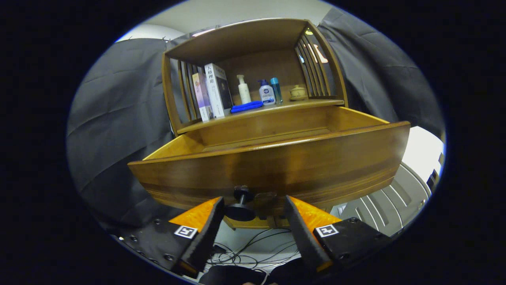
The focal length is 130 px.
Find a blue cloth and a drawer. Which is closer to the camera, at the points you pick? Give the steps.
Blue cloth: pixel (247, 106), depth ≈ 49.6 cm
Drawer: pixel (272, 166), depth ≈ 14.1 cm
Compare the depths: 14.1 < 49.6
Closer: drawer
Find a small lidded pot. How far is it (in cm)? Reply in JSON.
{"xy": [297, 93], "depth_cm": 49.5}
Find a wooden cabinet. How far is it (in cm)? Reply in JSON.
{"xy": [253, 59], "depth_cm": 54.2}
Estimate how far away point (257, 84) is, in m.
0.598
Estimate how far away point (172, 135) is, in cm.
82.4
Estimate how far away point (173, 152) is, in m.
0.315
